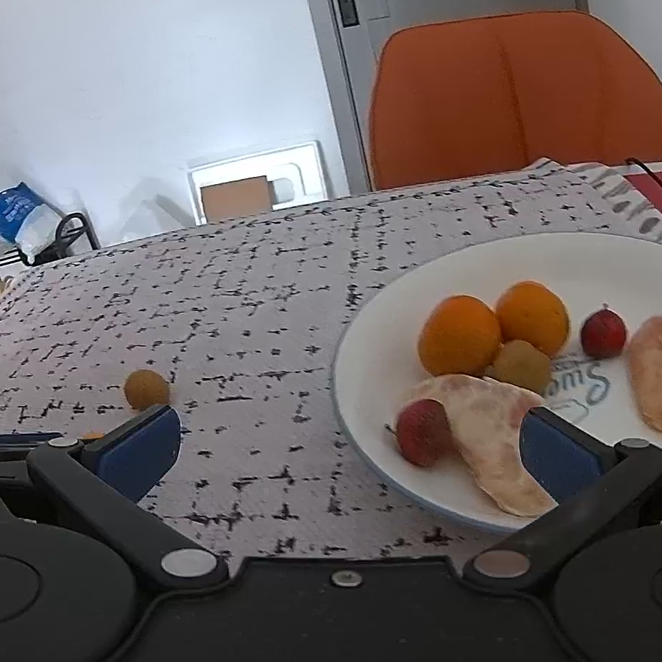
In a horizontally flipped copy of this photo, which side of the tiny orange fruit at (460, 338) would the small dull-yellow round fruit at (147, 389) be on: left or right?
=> right
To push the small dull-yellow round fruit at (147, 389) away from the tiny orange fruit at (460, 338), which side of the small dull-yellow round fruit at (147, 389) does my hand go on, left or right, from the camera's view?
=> right
